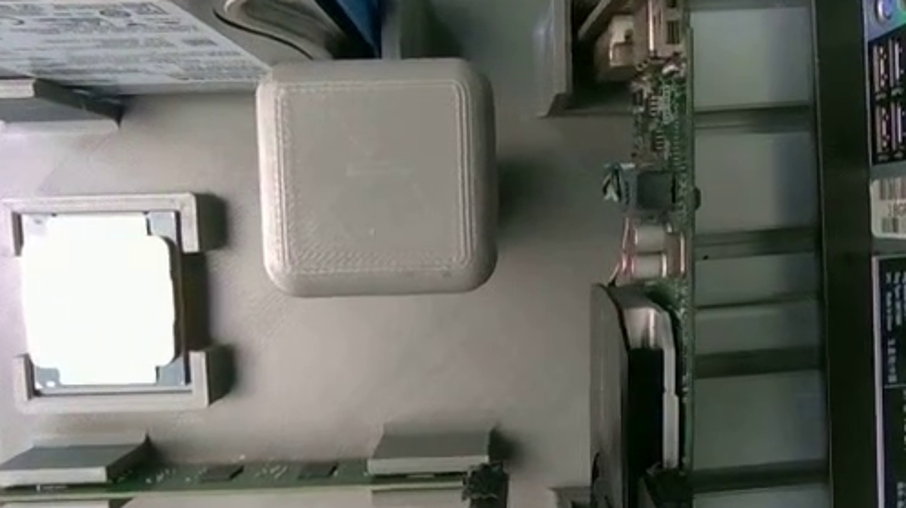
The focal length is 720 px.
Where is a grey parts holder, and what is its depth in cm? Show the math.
Pixel: (376, 151)
Edges: (262, 182), (494, 173)
Size in the image = sqrt((494 - 262)**2 + (182 - 173)**2) = 232 px
Physical size ~ 2.8 cm
Depth = focal length * physical size / size in the image = 720 * 2.8 / 232 = 8.7 cm
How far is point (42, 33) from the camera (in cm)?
14.2
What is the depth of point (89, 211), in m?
0.209
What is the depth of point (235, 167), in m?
0.222
